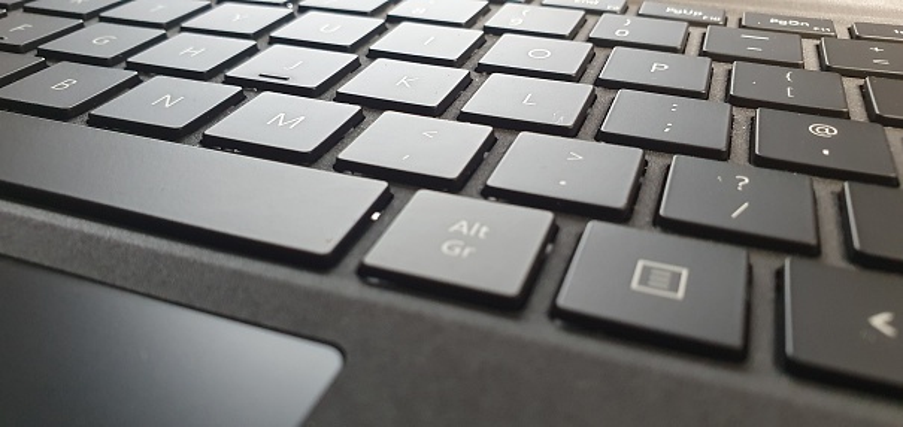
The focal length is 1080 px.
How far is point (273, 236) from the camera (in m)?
0.097
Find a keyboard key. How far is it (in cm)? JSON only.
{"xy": [463, 248], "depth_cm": 9.5}
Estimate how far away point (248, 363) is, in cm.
9.1
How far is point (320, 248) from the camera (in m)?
0.095
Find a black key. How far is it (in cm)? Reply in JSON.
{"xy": [658, 288], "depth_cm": 9.0}
